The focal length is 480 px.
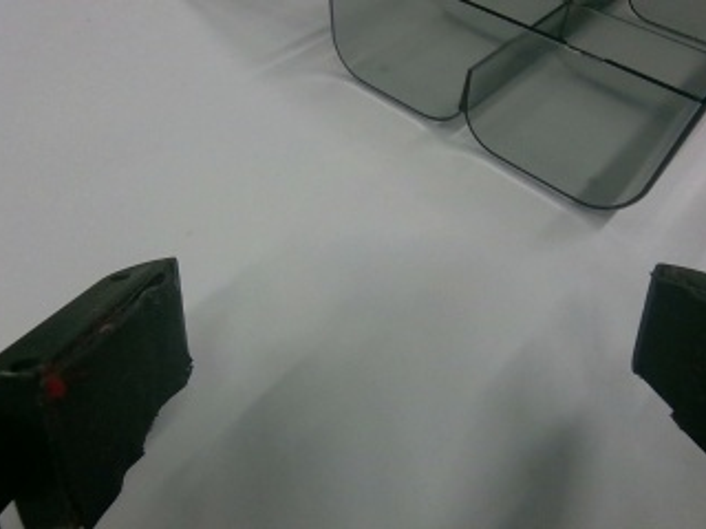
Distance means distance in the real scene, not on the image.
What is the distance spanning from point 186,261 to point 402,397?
0.071m

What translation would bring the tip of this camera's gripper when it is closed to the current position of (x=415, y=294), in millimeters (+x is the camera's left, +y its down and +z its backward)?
(-3, 1, -15)

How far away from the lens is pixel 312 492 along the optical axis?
0.327ft

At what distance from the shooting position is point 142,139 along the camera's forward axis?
16.4 cm

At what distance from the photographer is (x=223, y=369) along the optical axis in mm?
116

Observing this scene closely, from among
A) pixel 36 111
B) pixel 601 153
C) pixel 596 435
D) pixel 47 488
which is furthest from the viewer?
pixel 36 111

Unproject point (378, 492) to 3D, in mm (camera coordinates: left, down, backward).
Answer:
(-5, 48, -99)

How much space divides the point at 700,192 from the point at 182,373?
0.516ft

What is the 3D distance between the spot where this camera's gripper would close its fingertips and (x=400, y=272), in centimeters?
1.9

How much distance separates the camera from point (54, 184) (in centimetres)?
15.3

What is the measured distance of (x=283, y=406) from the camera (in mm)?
110

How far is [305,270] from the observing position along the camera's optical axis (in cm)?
13.2

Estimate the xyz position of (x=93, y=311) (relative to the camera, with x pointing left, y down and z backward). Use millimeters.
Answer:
(37, 7, -69)

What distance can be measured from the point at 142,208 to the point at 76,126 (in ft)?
0.167

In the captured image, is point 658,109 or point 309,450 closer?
point 309,450

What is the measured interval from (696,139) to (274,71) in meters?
0.154

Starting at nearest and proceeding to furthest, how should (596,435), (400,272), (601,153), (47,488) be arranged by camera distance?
(47,488) → (596,435) → (400,272) → (601,153)

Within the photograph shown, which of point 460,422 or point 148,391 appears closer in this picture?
point 148,391

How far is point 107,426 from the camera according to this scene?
67 mm

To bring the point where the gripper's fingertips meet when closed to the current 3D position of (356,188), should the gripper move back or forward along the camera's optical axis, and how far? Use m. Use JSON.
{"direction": "forward", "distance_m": 0.037}

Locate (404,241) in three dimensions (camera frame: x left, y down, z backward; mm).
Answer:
(-15, -7, -137)

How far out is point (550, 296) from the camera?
12.6cm

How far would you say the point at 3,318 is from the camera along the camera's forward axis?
12.5 centimetres

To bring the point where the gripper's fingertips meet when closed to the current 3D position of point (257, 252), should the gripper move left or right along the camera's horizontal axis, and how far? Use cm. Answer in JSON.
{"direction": "left", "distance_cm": 4.0}

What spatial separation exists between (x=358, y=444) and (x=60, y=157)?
13.5 centimetres

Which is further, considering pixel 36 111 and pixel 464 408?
pixel 36 111
